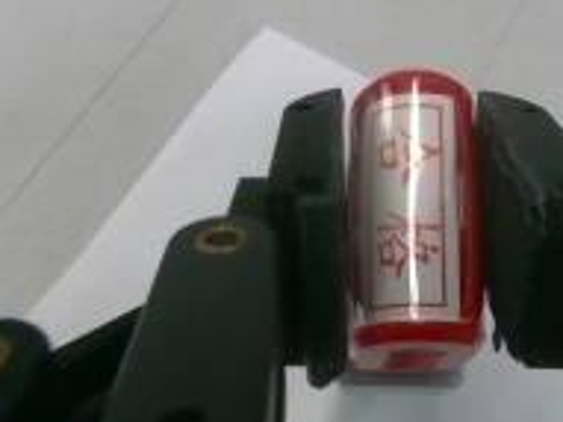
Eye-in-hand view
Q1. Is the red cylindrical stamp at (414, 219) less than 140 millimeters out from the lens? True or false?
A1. true

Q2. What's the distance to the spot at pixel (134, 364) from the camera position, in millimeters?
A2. Looks like 63 millimeters.

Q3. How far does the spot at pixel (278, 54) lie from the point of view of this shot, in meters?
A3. 0.185 meters, roughly.

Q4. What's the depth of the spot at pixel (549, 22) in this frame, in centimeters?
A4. 18.7 centimeters.

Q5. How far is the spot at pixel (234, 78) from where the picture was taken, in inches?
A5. The spot at pixel (234, 78) sits about 7.2 inches away.

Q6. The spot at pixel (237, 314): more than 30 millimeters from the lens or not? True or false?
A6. true

